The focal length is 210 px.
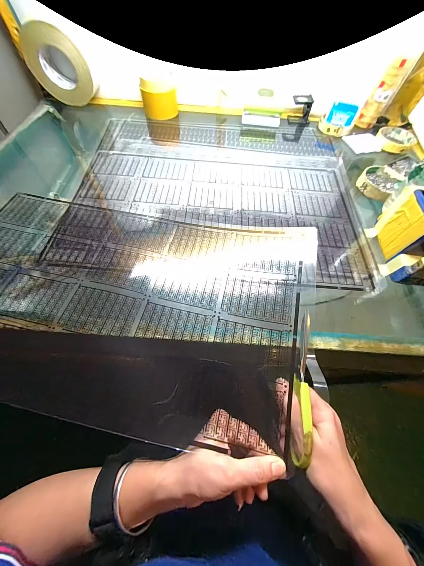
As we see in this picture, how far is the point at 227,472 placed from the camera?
0.647 ft

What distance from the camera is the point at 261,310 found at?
0.932 ft

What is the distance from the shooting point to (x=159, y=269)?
311 millimetres

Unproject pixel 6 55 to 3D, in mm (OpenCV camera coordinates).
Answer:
(-588, -652, 592)

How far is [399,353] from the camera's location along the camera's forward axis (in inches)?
10.82

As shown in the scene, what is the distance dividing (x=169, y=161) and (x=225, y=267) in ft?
0.978

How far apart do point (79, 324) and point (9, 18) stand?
0.696 metres

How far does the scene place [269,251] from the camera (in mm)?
315

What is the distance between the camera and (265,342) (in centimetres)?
26.7

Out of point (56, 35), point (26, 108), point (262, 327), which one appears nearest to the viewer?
point (262, 327)

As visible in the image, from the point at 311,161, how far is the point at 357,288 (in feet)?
1.077

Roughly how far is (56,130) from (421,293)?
1093 mm

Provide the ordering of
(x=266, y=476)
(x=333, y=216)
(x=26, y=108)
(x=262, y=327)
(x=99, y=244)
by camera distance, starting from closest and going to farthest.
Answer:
(x=266, y=476), (x=262, y=327), (x=99, y=244), (x=333, y=216), (x=26, y=108)

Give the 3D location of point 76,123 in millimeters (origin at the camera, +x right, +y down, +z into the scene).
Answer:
(-409, -480, 621)

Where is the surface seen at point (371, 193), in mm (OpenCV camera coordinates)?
(320, -180, 413)

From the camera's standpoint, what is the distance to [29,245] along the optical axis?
32.6 cm

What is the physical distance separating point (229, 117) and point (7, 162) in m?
0.587

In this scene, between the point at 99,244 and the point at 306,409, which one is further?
the point at 99,244

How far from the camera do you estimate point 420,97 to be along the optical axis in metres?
0.536

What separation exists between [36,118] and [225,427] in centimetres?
81.1

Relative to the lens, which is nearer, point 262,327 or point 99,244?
point 262,327

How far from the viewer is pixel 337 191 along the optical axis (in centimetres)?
42.2

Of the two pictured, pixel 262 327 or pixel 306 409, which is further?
pixel 262 327
